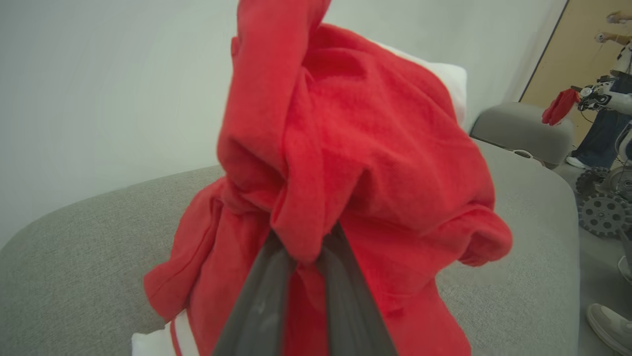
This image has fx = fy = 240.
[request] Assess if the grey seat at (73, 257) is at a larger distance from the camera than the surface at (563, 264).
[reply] no
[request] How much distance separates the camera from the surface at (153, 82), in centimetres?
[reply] I'd estimate 33.8 centimetres.
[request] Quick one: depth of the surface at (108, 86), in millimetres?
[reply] I'd say 309 millimetres.
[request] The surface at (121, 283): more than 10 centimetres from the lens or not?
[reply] yes
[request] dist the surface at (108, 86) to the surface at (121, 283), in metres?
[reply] ~0.272 metres
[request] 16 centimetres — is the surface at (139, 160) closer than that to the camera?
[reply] no
